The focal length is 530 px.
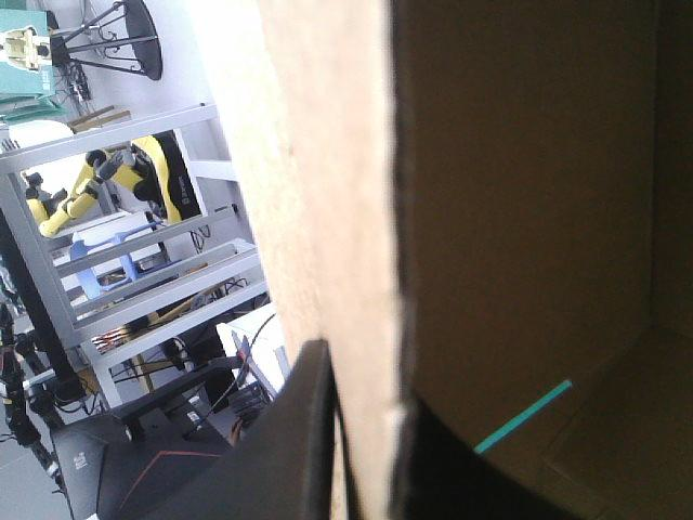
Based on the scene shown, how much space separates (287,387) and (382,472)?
0.028 metres

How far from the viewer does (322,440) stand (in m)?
0.078

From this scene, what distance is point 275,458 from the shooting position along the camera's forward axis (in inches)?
2.80

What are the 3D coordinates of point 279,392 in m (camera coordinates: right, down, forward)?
(-0.010, 0.027, 0.091)

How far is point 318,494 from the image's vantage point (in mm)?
64

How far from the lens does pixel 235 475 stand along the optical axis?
0.067m

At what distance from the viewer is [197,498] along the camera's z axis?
0.062 meters

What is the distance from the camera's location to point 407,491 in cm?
6.3

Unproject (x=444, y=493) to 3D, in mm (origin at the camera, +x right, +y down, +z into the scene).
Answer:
(12, 30, 62)

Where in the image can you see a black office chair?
[141, 465]

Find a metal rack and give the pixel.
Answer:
[179, 284]

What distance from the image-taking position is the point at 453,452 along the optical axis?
2.85 inches

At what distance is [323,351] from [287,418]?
2.4cm

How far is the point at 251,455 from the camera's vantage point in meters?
0.072
